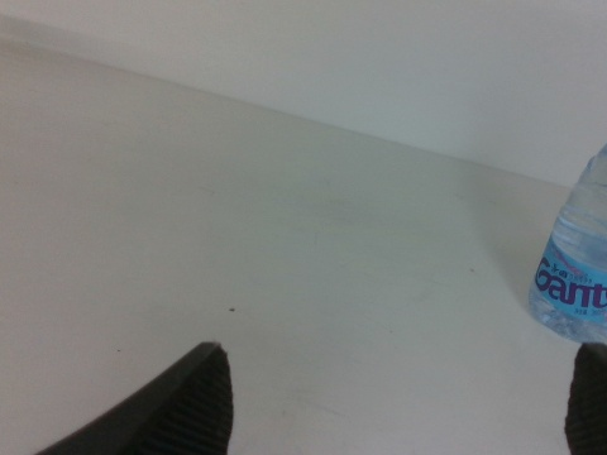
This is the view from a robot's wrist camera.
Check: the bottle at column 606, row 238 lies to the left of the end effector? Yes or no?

No

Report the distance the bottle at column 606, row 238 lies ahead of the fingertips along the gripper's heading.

22.9 cm

